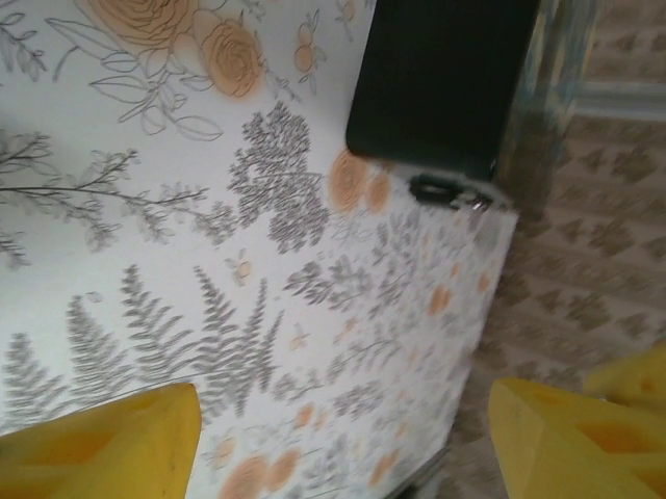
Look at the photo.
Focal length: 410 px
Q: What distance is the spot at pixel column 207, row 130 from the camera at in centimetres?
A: 15.5
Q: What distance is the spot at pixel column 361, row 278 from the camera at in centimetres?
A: 29.4
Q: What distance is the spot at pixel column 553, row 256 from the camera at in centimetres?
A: 77.6
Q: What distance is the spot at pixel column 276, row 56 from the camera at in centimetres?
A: 17.4
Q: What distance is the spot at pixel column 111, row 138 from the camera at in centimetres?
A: 12.7
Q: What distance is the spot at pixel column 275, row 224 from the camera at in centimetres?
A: 20.2
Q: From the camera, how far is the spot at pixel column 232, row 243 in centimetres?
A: 18.1
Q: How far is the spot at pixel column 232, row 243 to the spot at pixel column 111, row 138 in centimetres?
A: 6.8
